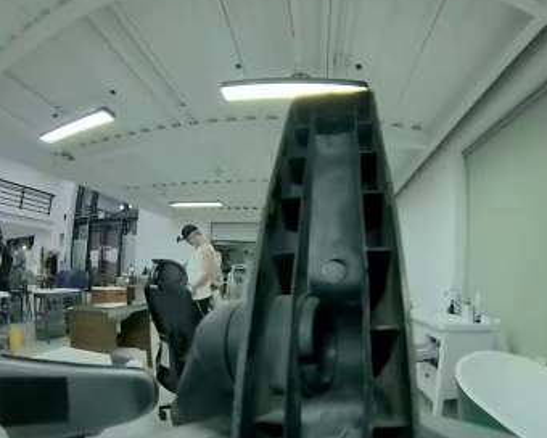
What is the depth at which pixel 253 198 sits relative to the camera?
5007 millimetres

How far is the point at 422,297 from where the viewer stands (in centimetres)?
261.2

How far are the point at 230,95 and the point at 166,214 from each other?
4.144 metres

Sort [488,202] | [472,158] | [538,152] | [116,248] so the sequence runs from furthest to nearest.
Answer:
[116,248], [472,158], [488,202], [538,152]

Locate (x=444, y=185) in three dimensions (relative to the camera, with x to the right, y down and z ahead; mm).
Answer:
(1913, -485, 2415)

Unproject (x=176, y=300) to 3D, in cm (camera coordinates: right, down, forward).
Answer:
(-57.1, 43.4, 134.3)

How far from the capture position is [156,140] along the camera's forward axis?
318.0 cm

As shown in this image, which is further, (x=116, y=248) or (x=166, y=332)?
(x=116, y=248)

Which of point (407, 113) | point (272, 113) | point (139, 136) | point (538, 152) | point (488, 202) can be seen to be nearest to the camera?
point (538, 152)

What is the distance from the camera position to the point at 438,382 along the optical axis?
1148 mm

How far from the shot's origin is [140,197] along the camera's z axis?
519.7 centimetres

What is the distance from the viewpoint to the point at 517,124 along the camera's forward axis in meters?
1.422

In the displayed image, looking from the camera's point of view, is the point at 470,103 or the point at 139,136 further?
the point at 139,136

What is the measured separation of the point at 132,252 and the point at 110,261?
0.625m

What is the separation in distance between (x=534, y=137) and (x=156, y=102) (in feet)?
11.646

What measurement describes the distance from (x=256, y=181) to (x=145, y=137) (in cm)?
218.2

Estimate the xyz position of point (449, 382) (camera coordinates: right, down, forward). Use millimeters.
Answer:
(1184, 1079, 1116)

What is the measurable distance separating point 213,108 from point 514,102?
9.611 feet

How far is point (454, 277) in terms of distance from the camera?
1939 mm

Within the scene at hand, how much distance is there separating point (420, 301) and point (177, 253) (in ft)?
15.354

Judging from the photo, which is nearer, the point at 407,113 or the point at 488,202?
the point at 488,202

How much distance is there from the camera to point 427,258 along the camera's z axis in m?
2.657

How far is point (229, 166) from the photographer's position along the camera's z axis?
4339mm
